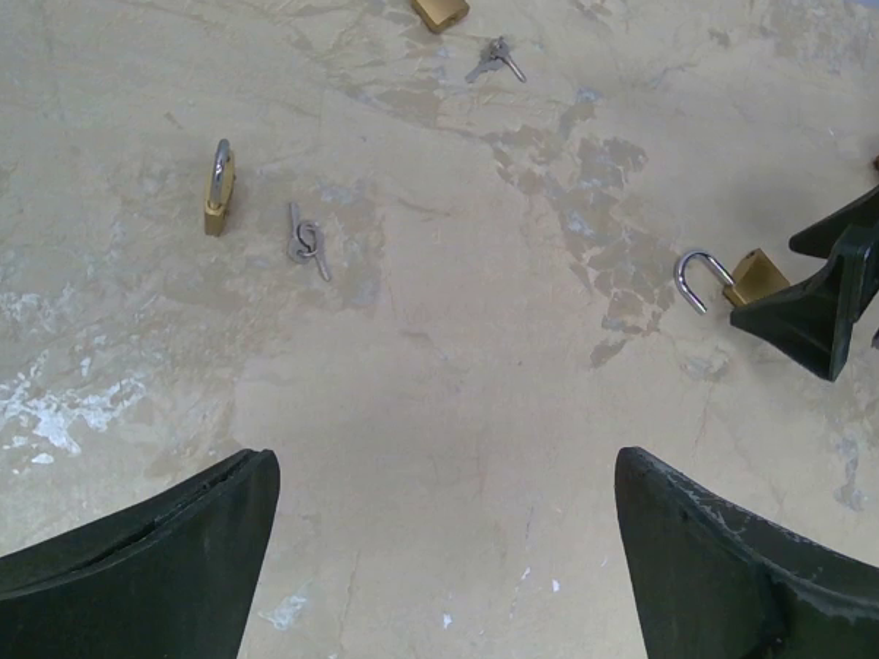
* **the gold-coloured brass padlock seen at x=219, y=186 distance along gripper axis (inches):** 7.0
* **TCP lateral offset to the gold-coloured brass padlock seen at x=219, y=186 (inches):** 4.5 to the left
